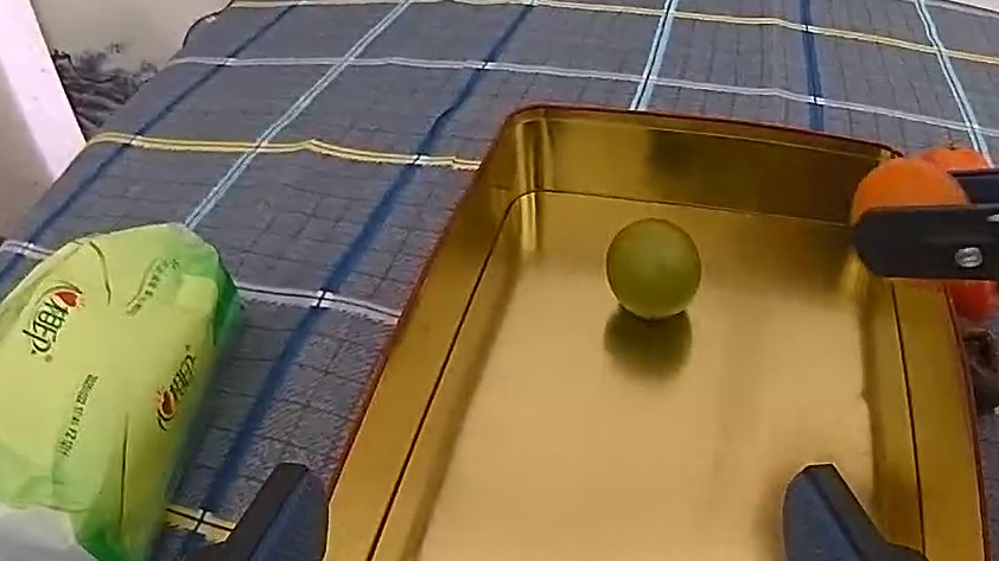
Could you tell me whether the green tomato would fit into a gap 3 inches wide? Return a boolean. True
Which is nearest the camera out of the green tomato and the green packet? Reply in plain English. Going with the green packet.
